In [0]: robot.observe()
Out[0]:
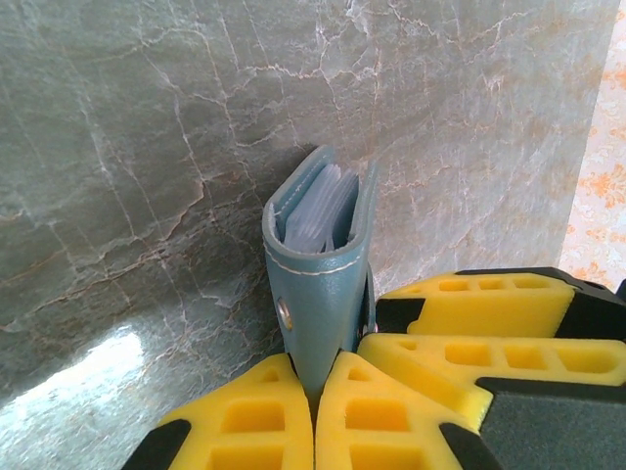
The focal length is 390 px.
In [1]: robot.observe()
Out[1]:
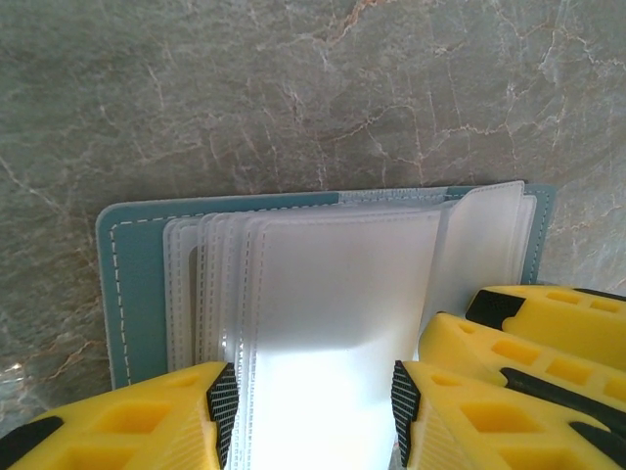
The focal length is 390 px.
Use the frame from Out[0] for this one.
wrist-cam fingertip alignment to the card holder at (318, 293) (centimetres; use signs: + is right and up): [0.1, 3.0]
